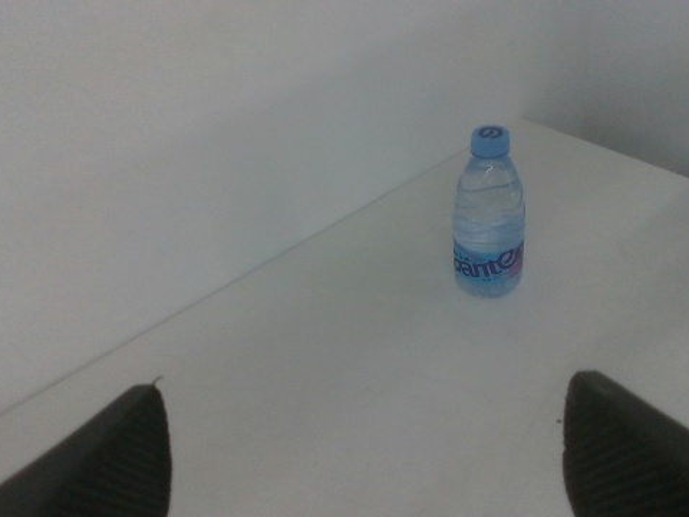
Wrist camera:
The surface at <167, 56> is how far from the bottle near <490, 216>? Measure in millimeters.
298 millimeters
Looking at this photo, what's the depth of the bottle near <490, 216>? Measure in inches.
21.7 inches
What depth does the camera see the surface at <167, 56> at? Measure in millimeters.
535 millimeters
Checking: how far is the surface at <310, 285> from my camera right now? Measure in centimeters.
67.3 centimeters
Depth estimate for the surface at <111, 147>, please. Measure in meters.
0.542 meters
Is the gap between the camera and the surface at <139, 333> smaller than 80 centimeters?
Yes
